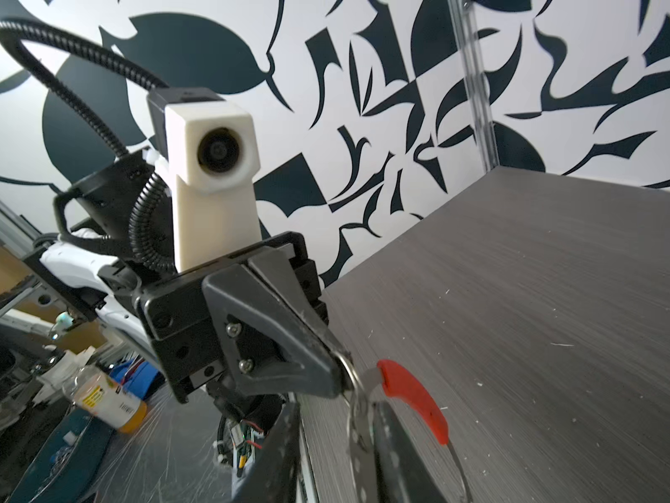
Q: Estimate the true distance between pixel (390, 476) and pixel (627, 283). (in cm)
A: 50.8 centimeters
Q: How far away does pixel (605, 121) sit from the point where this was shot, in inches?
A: 20.6 inches
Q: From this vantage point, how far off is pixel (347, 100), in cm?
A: 66.1 centimeters
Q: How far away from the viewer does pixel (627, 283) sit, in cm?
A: 38.7 centimeters
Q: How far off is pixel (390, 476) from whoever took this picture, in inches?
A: 2.7 inches
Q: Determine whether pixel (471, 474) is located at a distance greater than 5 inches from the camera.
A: Yes
